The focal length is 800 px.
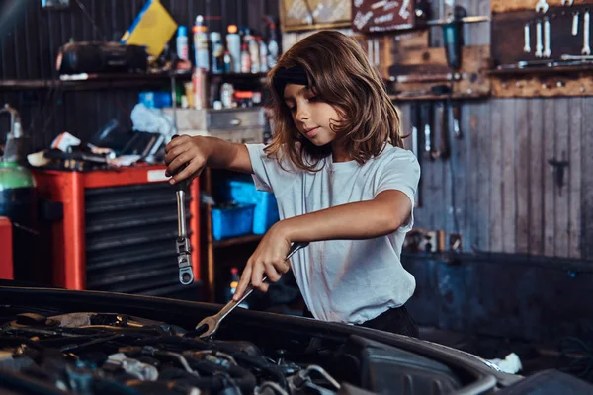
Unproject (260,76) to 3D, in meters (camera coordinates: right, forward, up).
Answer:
(-0.24, 5.32, 0.81)

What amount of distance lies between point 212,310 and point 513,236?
3.36m

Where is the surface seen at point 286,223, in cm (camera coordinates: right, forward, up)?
(-2, 143, -5)

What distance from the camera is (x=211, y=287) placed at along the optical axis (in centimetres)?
461

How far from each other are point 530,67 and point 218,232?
198 centimetres

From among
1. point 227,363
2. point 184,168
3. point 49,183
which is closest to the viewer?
point 227,363

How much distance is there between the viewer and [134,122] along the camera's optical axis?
15.6 ft

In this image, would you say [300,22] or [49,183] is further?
[300,22]

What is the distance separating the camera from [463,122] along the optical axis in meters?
4.80

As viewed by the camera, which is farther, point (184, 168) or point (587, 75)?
point (587, 75)

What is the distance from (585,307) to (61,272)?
281cm

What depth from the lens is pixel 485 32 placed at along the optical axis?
15.2 ft

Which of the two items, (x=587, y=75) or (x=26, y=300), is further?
(x=587, y=75)

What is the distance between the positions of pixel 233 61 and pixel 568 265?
2.38m

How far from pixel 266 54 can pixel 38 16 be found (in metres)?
1.50

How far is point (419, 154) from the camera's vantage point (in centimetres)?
491

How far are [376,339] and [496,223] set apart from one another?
11.4 feet

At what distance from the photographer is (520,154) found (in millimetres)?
4598

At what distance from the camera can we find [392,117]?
201 centimetres

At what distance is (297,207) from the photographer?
206 cm

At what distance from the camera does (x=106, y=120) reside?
15.6ft

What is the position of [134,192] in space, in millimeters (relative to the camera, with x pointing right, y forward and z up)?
(-829, 4102, 28)

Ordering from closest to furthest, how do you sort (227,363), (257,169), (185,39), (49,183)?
(227,363) → (257,169) → (49,183) → (185,39)
